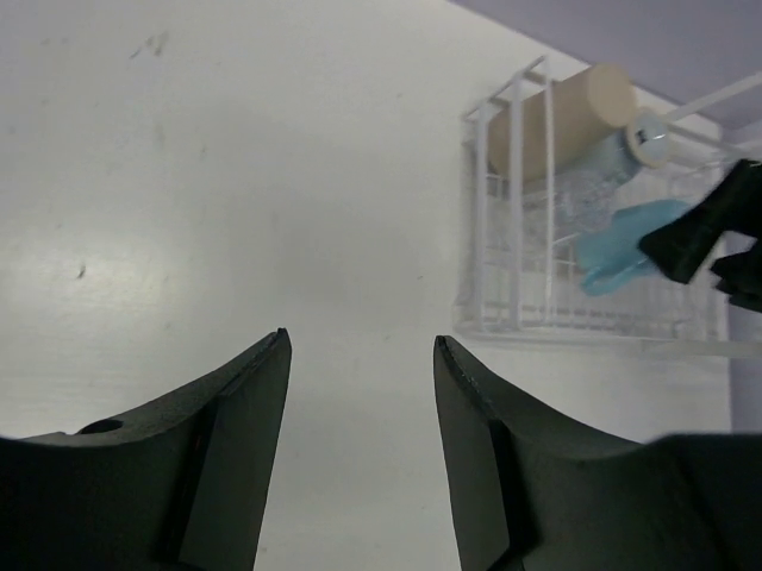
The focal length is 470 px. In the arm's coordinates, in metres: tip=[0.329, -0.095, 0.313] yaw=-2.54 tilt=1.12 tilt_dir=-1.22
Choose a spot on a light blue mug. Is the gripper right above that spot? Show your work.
Light blue mug: at (610, 258)
Going straight down, the gripper lands at: (221, 361)
Gap right in the image ≈ 0.380 m
Gap up in the image ≈ 0.117 m
Image right, in the arm's axes = (cos(yaw), sin(yaw)) = (cos(-2.54), sin(-2.54)) = (-0.824, -0.566)
Image up, in the arm's axes = (-sin(yaw), cos(yaw)) = (0.566, -0.824)
Move = gap right * image right + gap up * image up = 0.380 * (-0.824, -0.566) + 0.117 * (0.566, -0.824) = (-0.247, -0.311) m
New position = tip + move = (0.329, -0.095) + (-0.247, -0.311) = (0.082, -0.406) m
Distance to move = sqrt((-0.247)^2 + (-0.311)^2) = 0.397 m
Lined up (within 0.02 m)? 0.397 >= 0.02, so no
